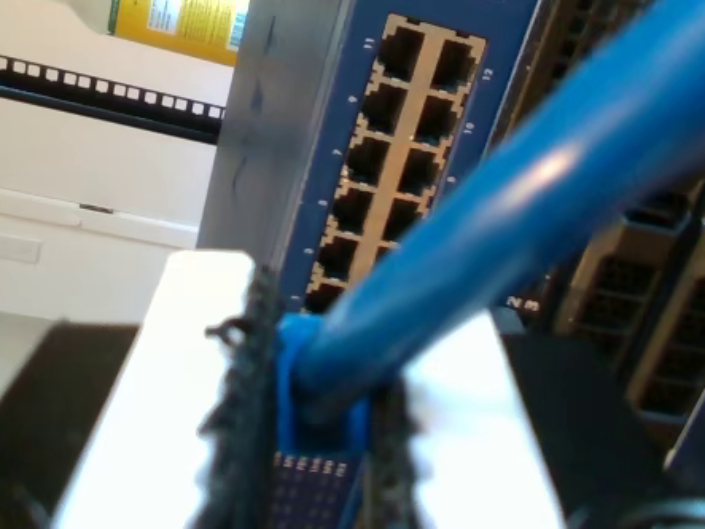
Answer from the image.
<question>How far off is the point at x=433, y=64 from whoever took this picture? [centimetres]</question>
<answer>around 24.4 centimetres</answer>
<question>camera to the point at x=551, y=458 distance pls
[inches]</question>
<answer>around 3.0 inches</answer>
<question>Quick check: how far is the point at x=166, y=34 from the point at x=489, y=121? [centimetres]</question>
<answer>around 50.3 centimetres</answer>
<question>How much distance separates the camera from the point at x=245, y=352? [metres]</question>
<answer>around 0.088 metres</answer>
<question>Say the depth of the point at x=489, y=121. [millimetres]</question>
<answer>around 252 millimetres</answer>
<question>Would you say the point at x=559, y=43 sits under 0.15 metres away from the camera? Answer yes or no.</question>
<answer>no</answer>
